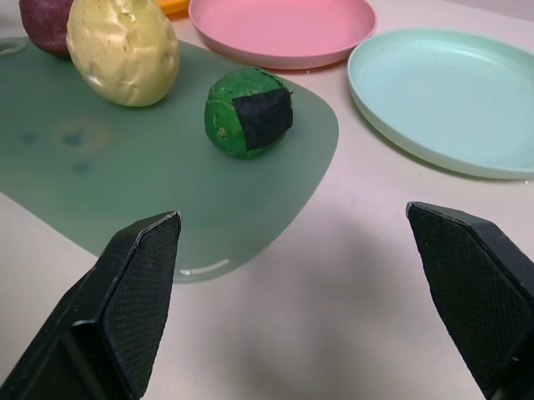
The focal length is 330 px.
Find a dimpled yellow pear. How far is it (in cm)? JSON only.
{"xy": [121, 41], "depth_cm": 20.6}
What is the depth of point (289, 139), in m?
0.24
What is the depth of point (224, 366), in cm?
14.4
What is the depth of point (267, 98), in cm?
19.7
